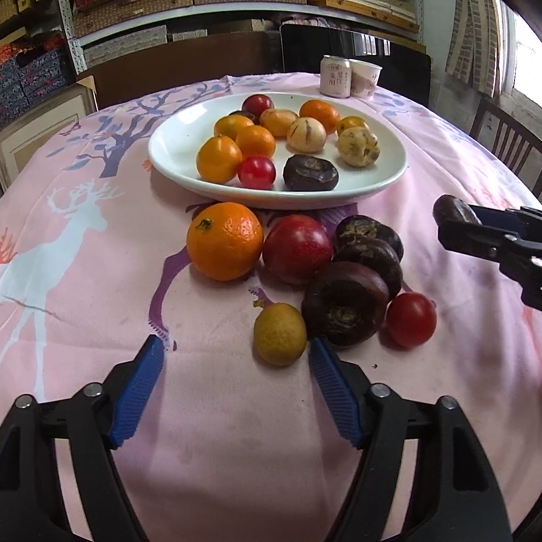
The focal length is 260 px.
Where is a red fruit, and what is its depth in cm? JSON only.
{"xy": [298, 247], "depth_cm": 12.8}
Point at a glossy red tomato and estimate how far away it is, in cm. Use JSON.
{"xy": [254, 104], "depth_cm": 25.3}
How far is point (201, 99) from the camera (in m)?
0.41
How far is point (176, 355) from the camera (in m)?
0.13
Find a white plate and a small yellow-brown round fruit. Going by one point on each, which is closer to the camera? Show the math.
White plate: pixel (176, 141), depth: about 24.3 cm
Small yellow-brown round fruit: pixel (280, 332), depth: about 10.8 cm
Depths: 10.8 < 24.3
Closer: small yellow-brown round fruit
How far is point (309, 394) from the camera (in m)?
0.11
